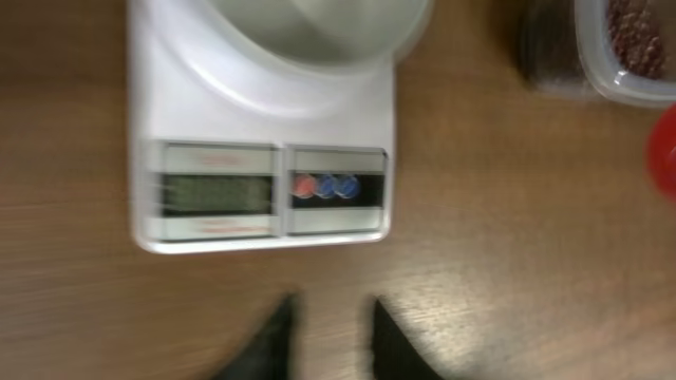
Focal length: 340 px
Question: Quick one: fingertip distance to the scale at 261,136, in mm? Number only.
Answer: 131

